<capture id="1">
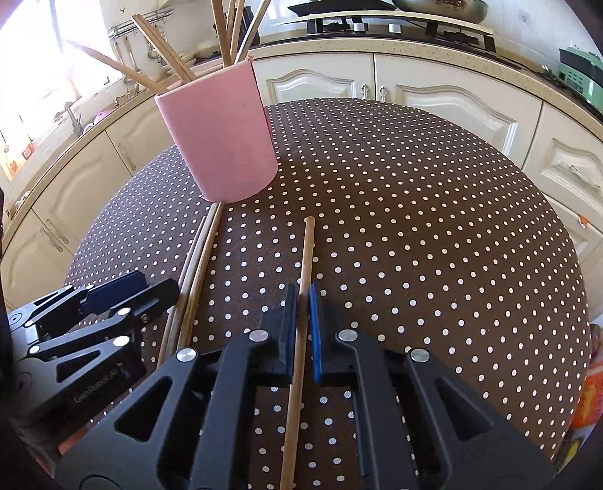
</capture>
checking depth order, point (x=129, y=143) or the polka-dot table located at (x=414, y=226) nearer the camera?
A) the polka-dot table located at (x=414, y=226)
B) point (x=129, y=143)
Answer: A)
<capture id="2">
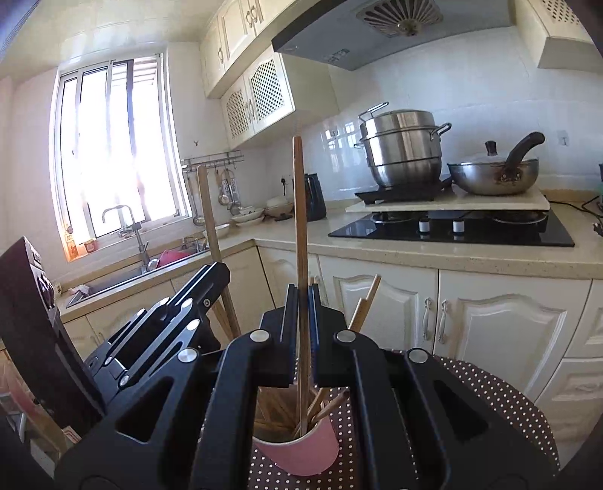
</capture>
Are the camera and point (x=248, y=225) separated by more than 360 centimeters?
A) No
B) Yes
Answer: A)
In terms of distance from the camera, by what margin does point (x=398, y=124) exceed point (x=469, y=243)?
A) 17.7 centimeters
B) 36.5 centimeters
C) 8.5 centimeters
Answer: A)
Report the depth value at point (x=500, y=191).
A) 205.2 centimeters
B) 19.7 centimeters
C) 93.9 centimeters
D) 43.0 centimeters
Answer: D)
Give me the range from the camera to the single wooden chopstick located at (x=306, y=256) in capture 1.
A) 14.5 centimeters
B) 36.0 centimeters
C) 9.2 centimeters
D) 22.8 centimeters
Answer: A)
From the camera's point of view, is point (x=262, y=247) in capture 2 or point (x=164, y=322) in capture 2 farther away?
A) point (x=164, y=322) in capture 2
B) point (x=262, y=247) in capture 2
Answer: B)
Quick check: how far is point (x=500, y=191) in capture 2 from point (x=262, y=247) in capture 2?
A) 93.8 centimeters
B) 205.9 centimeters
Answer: A)
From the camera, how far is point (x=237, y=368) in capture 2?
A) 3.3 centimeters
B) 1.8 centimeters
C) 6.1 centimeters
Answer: C)
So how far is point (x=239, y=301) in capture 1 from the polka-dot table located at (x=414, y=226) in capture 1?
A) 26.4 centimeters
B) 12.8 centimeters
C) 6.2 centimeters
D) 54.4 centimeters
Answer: B)
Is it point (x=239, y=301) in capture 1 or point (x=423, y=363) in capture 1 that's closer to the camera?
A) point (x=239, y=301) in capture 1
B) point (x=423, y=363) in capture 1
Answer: B)
